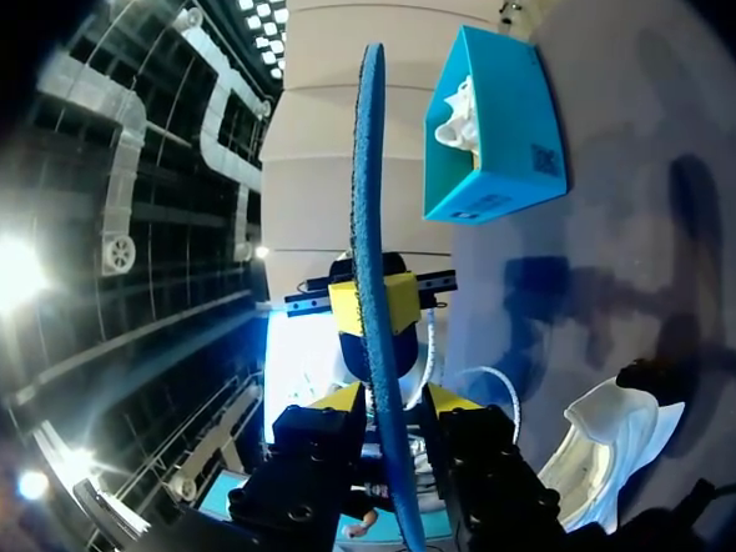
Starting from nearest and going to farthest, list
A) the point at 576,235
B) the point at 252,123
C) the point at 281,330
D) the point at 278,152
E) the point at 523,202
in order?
1. the point at 576,235
2. the point at 523,202
3. the point at 278,152
4. the point at 281,330
5. the point at 252,123

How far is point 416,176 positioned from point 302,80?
1322 mm

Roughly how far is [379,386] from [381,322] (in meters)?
0.024

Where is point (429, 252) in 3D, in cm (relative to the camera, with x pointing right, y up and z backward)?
(44.8, 17.0, -187.2)

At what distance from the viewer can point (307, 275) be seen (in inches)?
77.74

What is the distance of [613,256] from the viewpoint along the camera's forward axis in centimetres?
19.5

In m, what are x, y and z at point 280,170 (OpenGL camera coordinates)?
(-0.642, 0.754, -1.708)

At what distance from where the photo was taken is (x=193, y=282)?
14.132 feet

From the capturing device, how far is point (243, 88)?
4206 millimetres

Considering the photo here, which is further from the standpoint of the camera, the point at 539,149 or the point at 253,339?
the point at 253,339

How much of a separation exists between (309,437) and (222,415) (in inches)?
260.13

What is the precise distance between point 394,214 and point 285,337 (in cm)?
119.4

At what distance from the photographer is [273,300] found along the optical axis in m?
2.064

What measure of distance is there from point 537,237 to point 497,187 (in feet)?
0.404

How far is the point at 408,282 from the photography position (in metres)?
0.127

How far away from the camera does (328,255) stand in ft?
6.278

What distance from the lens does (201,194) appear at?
4.200 m

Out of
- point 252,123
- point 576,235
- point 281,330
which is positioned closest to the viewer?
point 576,235

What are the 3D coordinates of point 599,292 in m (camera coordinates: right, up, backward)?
(0.267, -0.016, -0.217)

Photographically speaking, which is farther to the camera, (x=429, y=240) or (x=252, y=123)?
(x=252, y=123)

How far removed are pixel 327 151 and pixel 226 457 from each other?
267.48 inches

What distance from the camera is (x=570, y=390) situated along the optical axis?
24.6 centimetres

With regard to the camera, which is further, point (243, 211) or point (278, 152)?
point (243, 211)
